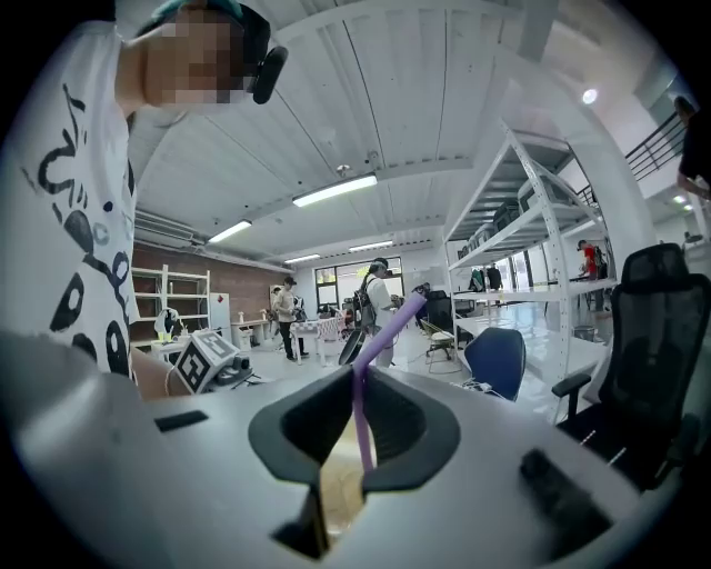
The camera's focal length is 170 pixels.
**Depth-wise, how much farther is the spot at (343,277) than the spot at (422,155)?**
285 cm

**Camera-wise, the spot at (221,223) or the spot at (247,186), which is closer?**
the spot at (247,186)

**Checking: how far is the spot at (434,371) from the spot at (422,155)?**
305 cm

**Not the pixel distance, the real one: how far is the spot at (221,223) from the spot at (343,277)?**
331 cm

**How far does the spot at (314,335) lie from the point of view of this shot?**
280 cm

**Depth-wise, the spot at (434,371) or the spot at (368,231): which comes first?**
the spot at (434,371)

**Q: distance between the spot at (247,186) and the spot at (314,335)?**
268 cm

